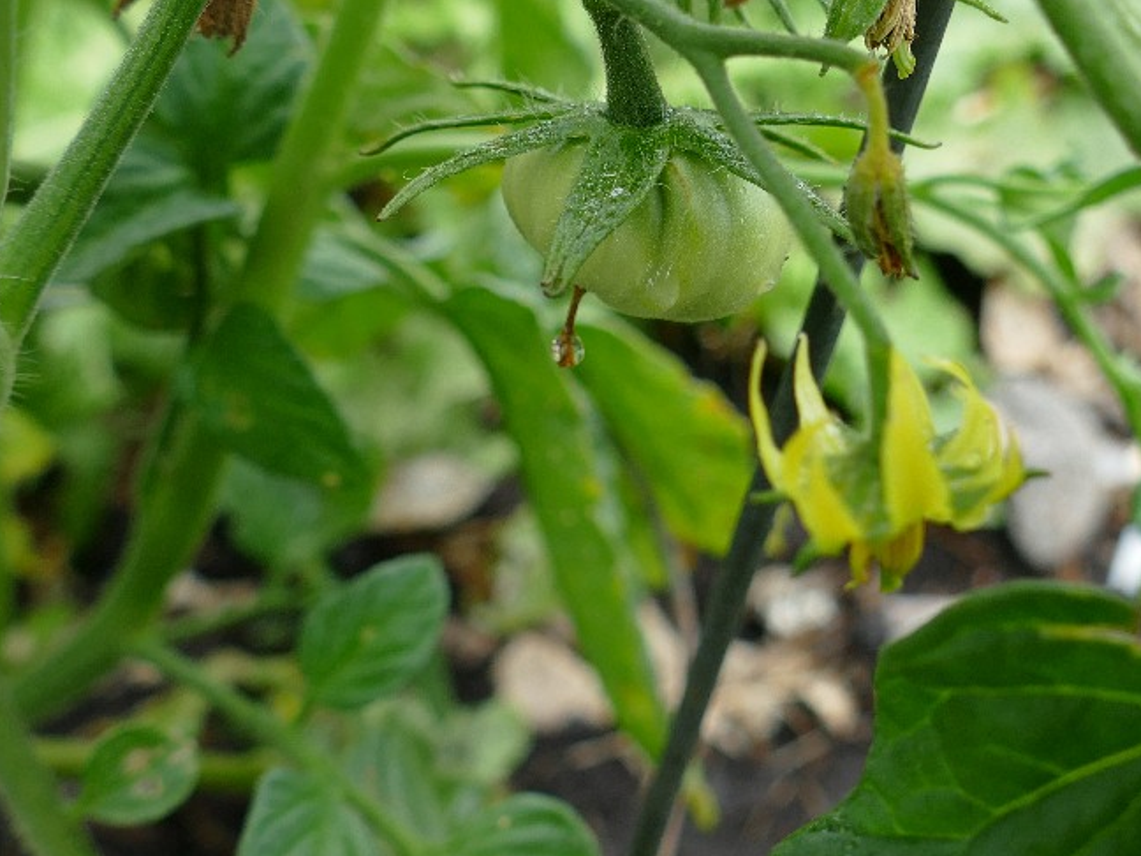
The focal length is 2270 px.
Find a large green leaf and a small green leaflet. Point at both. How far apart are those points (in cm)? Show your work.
Large green leaf: pixel (569, 501), depth ≈ 28.6 cm
Small green leaflet: pixel (374, 633), depth ≈ 27.3 cm
Gap across the image ≈ 2.6 cm
Depth gap = 28.6 − 27.3 = 1.3 cm
Straight-line distance = √(gap across the image² + depth gap²) = √(2.6² + 1.3²) = 2.9 cm
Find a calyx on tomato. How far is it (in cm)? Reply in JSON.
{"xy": [638, 210], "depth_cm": 19.7}
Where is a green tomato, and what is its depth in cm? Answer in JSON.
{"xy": [662, 236], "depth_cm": 19.7}
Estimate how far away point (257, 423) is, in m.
0.248
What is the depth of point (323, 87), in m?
0.260
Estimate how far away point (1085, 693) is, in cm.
17.3
